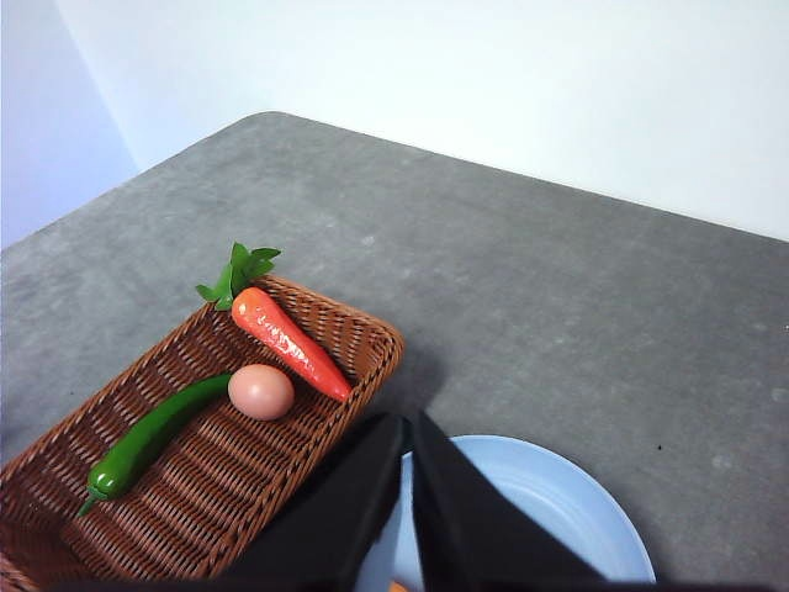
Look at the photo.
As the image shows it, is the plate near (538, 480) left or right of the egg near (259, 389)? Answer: right
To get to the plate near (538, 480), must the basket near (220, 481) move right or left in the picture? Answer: right
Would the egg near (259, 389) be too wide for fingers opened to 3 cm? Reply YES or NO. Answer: YES
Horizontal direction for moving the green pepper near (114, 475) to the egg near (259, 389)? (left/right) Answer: right
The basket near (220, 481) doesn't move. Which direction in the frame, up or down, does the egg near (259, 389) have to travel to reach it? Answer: down
